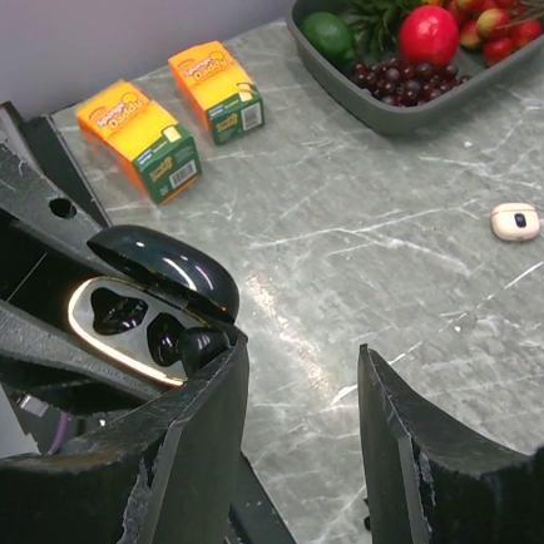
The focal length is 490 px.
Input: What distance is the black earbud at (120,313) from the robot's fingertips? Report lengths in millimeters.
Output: roughly 62 millimetres
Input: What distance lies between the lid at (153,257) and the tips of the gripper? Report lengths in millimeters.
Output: roughly 53 millimetres
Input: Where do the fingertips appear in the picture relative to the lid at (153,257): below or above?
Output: below
